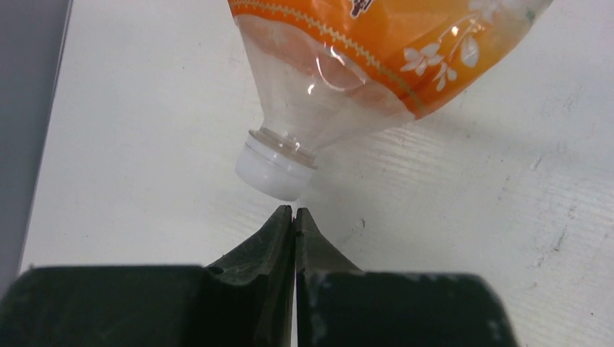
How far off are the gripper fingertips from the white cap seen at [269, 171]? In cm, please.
It's 3.8cm.
